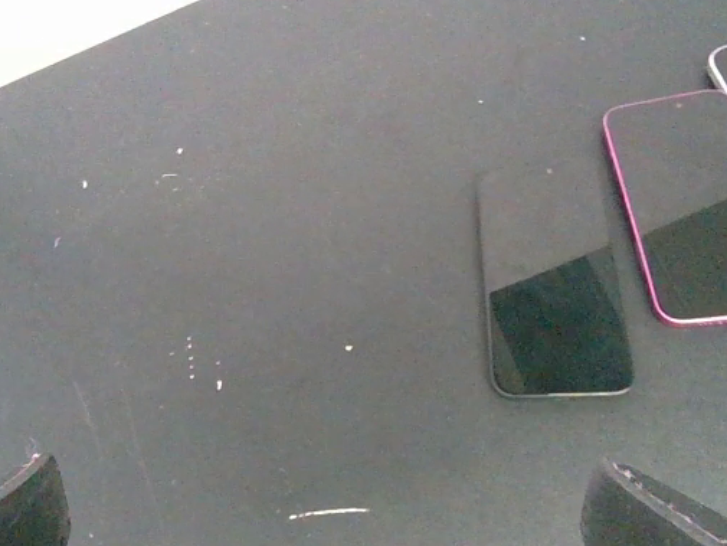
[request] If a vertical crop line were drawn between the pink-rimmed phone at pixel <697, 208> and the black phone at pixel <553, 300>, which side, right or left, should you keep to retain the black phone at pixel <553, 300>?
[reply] left
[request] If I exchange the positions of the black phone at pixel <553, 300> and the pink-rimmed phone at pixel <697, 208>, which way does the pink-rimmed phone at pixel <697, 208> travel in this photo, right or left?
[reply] left
